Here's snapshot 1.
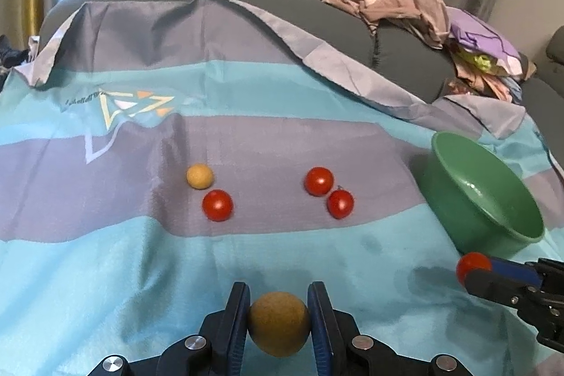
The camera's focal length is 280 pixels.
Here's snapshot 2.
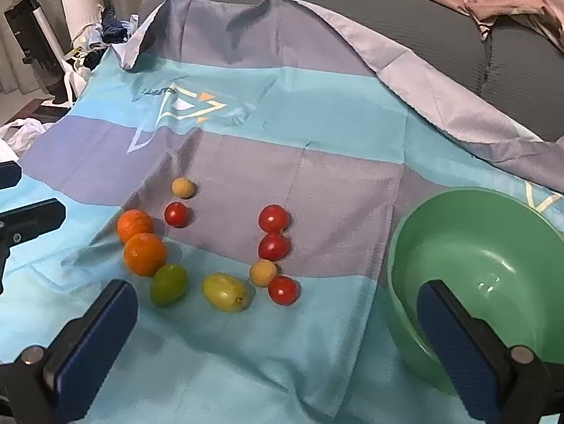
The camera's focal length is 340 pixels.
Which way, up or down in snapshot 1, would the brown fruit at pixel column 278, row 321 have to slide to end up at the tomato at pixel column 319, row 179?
Up
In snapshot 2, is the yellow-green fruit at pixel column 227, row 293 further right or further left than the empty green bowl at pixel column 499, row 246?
Left
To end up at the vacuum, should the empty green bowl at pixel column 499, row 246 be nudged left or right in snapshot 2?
Left
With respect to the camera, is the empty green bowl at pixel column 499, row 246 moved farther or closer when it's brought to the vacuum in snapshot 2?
Farther
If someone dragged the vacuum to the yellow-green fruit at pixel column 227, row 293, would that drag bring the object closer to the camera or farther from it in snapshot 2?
Closer
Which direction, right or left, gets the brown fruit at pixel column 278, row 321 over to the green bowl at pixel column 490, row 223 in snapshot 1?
Right
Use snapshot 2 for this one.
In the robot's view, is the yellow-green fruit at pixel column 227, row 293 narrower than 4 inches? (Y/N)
Y
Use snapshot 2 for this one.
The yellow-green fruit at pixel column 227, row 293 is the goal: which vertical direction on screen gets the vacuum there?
Down
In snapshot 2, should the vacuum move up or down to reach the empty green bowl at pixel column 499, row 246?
Down
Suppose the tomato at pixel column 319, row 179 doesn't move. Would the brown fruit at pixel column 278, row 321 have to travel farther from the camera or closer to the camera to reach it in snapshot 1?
Farther
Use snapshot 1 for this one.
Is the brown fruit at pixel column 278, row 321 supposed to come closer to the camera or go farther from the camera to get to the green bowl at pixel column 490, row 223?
Farther
